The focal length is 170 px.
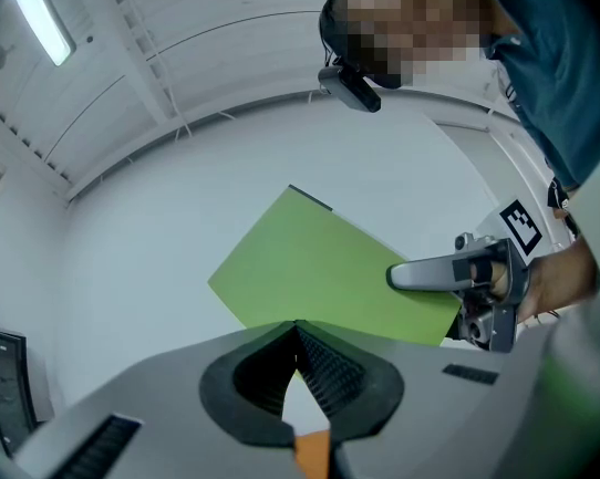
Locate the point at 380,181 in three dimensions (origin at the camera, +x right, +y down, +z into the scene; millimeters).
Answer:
(400, -283, 763)

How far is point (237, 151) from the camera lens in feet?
3.01

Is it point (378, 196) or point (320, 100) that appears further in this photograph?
point (320, 100)

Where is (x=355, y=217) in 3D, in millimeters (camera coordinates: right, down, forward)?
(243, -95, 704)

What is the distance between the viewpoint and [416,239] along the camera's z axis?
64.8 cm

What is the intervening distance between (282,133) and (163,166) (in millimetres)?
915

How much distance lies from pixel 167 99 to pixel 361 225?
1.65m

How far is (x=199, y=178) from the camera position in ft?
2.83

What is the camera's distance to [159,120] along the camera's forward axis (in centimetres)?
84.2

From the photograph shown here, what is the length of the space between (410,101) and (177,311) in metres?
2.28

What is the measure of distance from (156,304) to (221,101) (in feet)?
4.47

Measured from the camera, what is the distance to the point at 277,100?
1.13 metres

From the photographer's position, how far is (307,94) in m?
1.10

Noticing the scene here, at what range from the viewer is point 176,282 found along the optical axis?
0.65 m

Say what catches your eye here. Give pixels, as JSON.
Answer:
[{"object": "green cover", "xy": [321, 272]}]

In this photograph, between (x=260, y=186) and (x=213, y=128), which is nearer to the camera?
(x=260, y=186)

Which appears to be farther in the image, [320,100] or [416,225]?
[320,100]

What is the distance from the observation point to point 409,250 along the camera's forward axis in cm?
63.5
